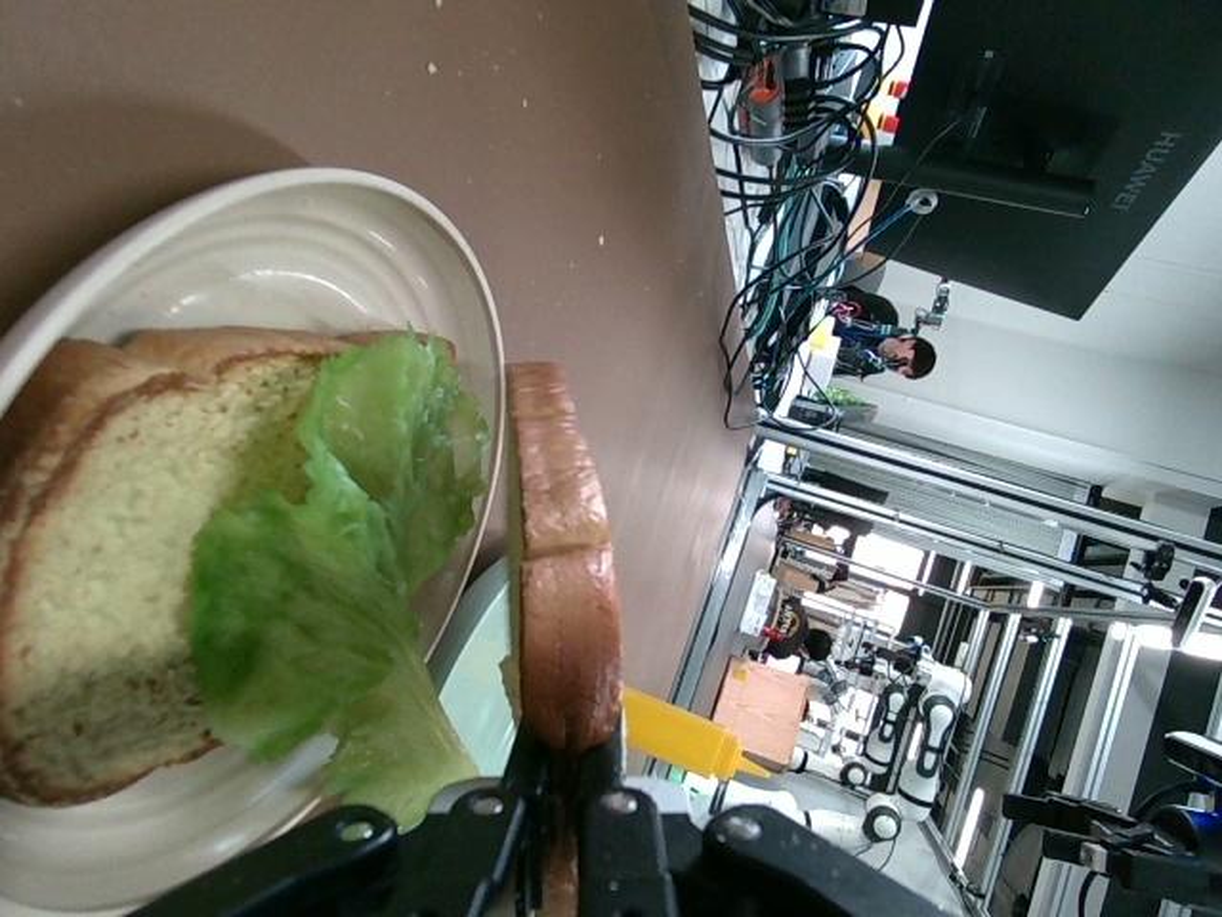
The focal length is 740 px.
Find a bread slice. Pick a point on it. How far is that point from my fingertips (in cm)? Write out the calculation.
Where the fingertips would meet: pixel (571, 746), depth: about 16.4 cm
Bread slice: pixel (125, 469), depth: about 14.4 cm
Forward = object depth - fingertip depth = 14.4 - 16.4 = -2.0 cm
Right of the fingertips: about -8.6 cm
Down from the fingertips: about -6.2 cm
Total distance = sqrt(forward^2 + right^2 + down^2) = sqrt((-2.0)^2 + (-8.6)^2 + (-6.2)^2) = 10.8 cm
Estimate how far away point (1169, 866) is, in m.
0.560
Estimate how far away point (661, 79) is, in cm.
42.2
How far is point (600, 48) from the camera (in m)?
0.340
